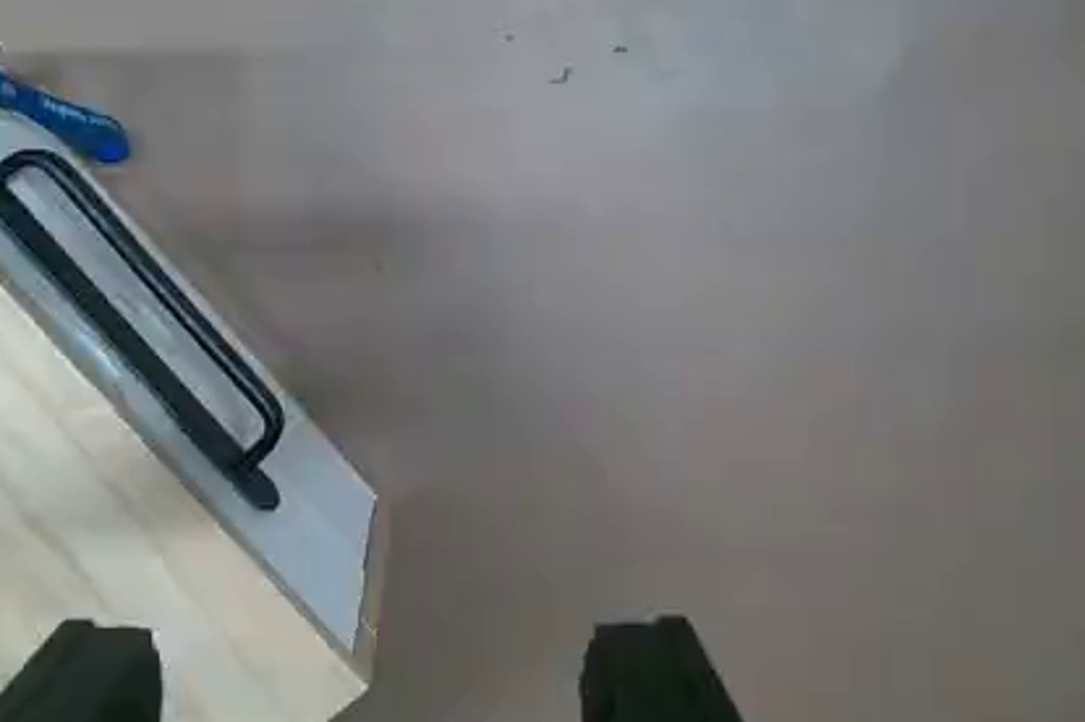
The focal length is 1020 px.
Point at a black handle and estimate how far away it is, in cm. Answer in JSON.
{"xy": [236, 459], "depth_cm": 44.2}
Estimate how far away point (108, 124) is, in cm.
55.5
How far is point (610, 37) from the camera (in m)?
0.562
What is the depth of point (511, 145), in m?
0.573
